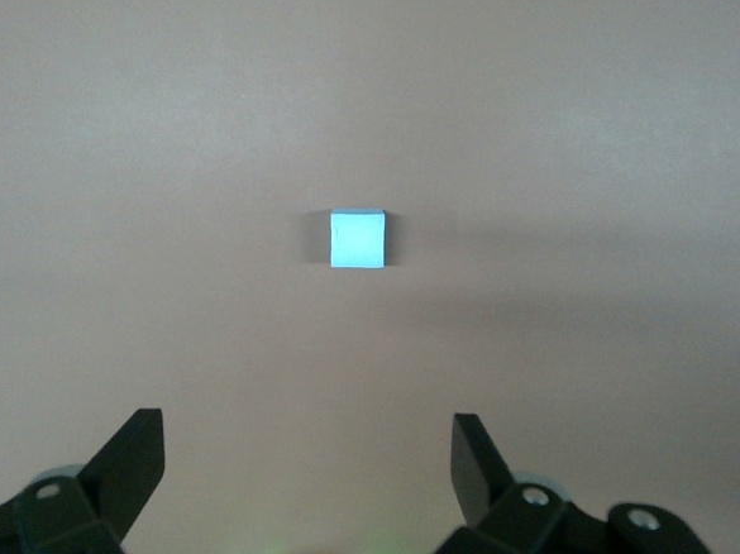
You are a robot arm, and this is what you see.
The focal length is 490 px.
(1) How do I get my jaws over to the blue block? Need all three directions. [cm]
Solution: Right: 3.1 cm, up: 5.9 cm, forward: 39.0 cm.
